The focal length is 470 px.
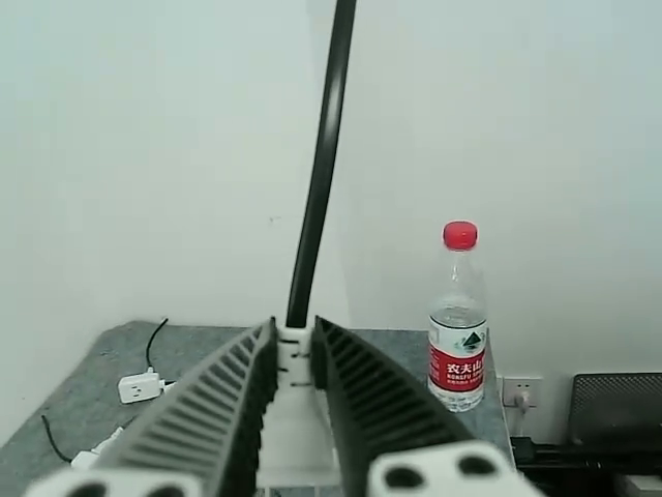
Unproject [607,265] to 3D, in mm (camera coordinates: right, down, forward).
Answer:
(367, 18, 614)

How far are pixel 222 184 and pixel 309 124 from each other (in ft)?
0.451

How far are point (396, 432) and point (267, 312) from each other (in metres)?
0.621

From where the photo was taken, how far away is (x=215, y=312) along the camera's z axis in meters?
0.704

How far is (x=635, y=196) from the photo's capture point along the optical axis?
0.565 meters

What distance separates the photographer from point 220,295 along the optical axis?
0.689m

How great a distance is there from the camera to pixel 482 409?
1.694 ft

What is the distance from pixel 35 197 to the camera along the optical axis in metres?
0.629

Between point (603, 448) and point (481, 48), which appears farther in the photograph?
point (603, 448)

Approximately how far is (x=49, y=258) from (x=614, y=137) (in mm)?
740

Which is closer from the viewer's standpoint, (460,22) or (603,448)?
(460,22)

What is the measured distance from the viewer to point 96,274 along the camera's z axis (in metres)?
0.690

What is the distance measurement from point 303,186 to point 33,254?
1.250 ft

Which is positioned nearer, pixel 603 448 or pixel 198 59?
pixel 198 59

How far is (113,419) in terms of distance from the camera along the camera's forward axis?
0.552 m

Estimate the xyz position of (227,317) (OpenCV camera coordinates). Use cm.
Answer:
(-15.2, 9.9, 70.5)

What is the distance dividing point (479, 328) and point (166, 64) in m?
0.449

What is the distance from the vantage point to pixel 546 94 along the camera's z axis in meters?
0.522

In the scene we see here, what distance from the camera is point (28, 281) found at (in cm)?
62.5

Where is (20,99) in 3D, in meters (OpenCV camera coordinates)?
(-0.371, -0.183, 0.563)

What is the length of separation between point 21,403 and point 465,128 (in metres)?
0.643
